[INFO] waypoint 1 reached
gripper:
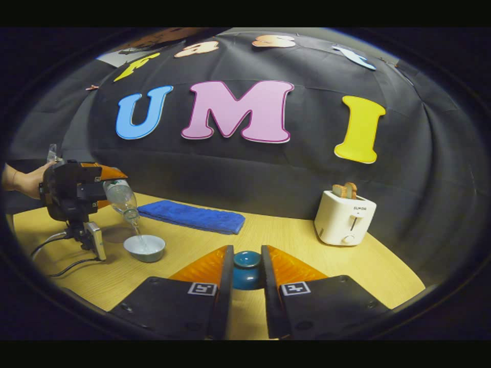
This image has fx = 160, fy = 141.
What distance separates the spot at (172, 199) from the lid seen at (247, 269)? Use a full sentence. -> A string stretched from the spot at (172, 199) to the lid seen at (247, 269) would measure 61.1 centimetres.
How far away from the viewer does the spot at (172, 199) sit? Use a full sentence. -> The depth of the spot at (172, 199) is 62.8 centimetres.
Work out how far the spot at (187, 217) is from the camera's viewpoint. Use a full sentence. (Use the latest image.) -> Relative to the camera, the spot at (187, 217) sits at a depth of 45.1 centimetres.
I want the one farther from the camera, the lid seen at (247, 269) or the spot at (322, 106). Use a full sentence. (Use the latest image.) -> In terms of distance to the camera, between the lid seen at (247, 269) and the spot at (322, 106) the larger belongs to the spot at (322, 106).
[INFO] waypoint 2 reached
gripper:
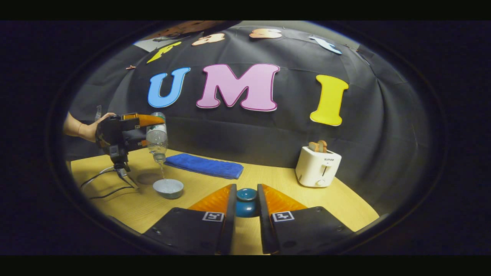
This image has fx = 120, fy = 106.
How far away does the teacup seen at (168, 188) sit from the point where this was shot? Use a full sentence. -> The teacup seen at (168, 188) lies at roughly 23.3 centimetres from the camera.
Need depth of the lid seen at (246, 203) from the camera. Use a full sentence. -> From the look of it, the lid seen at (246, 203) is 11.5 centimetres from the camera.
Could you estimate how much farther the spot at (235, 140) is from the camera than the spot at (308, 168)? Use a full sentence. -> The depth of the spot at (235, 140) minus the depth of the spot at (308, 168) comes out to 19.4 centimetres.
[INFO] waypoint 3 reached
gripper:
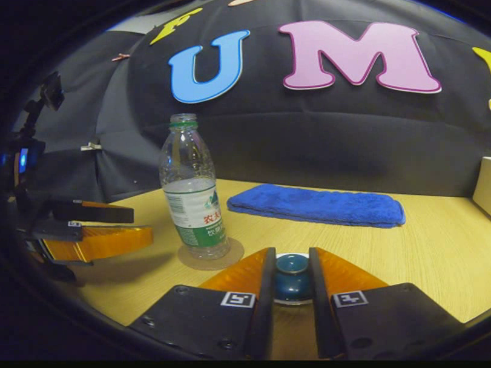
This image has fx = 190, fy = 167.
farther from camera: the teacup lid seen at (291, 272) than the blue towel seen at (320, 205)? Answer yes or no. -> No
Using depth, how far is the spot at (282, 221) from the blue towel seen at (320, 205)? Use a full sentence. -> The distance of the spot at (282, 221) from the blue towel seen at (320, 205) is about 9.0 centimetres.
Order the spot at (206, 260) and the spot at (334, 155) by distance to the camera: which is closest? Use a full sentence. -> Comparing the spot at (206, 260) and the spot at (334, 155), the smaller distance from the camera belongs to the spot at (206, 260).
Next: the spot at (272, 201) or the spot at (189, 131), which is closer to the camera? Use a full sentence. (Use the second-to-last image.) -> Comparing how far the spot at (272, 201) and the spot at (189, 131) are from the camera, the nearer is the spot at (272, 201).
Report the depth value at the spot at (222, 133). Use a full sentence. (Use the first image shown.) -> The depth of the spot at (222, 133) is 49.4 centimetres.
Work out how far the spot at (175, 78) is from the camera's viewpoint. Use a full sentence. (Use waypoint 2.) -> The distance between the camera and the spot at (175, 78) comes out to 45.3 centimetres.
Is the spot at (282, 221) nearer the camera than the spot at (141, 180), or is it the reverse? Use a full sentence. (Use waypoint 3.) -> Between the spot at (141, 180) and the spot at (282, 221), the nearer to the camera turns out to be the spot at (282, 221).
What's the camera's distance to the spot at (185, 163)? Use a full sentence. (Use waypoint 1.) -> The spot at (185, 163) lies at roughly 55.7 centimetres from the camera.
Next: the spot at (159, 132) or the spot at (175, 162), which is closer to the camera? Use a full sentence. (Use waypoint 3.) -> Between the spot at (159, 132) and the spot at (175, 162), the one closer to the camera is the spot at (175, 162).
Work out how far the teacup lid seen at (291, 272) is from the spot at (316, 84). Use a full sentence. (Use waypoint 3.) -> The direct distance between the teacup lid seen at (291, 272) and the spot at (316, 84) works out to 43.0 centimetres.
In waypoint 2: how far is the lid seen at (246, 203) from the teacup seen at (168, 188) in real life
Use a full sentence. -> In the real scene, the teacup seen at (168, 188) and the lid seen at (246, 203) are separated by 24.4 centimetres, point to point.
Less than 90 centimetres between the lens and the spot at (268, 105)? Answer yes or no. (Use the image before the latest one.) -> Yes
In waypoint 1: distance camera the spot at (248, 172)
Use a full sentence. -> The range from the camera to the spot at (248, 172) is 53.0 centimetres.
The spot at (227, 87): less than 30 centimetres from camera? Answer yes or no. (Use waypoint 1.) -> No
